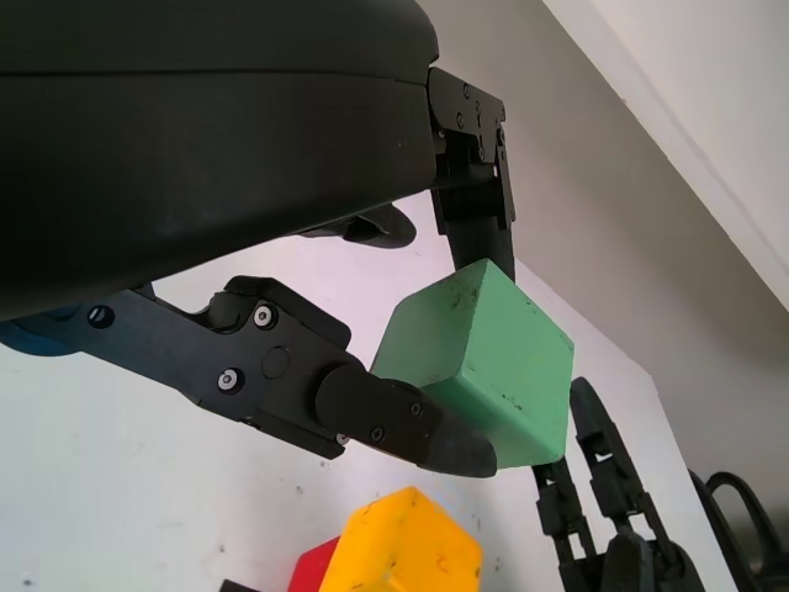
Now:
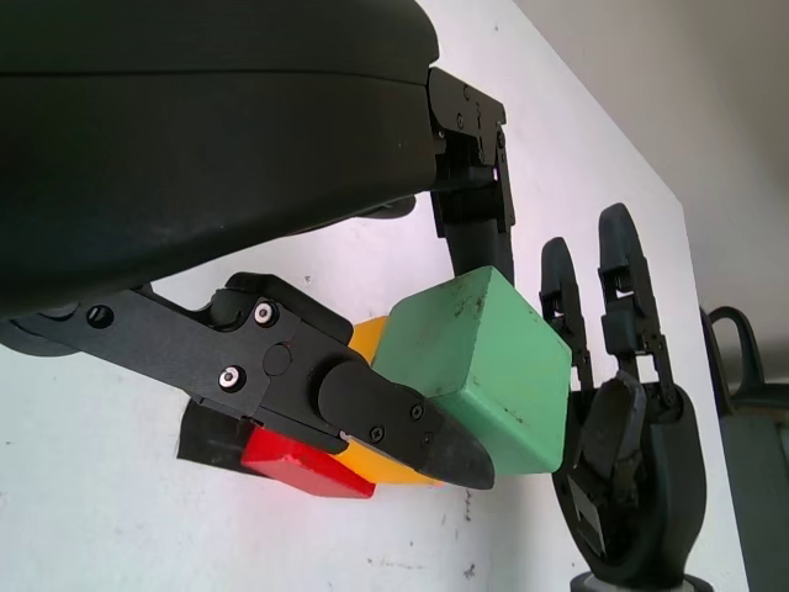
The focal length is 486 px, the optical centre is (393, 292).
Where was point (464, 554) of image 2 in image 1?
out of view
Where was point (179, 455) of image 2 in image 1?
out of view
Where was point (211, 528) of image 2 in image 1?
out of view
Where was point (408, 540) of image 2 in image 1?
out of view
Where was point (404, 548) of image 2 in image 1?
out of view
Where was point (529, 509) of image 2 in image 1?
out of view
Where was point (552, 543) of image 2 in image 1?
out of view
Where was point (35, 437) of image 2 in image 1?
out of view
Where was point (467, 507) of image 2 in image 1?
out of view
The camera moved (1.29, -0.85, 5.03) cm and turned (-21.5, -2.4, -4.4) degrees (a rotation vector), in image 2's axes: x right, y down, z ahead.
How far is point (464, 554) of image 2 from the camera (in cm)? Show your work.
In image 1: out of view, so can't triangulate
Estimated depth ≈ 30.1 cm
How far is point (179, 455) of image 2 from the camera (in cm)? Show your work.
In image 1: out of view, so can't triangulate
Estimated depth ≈ 19.9 cm
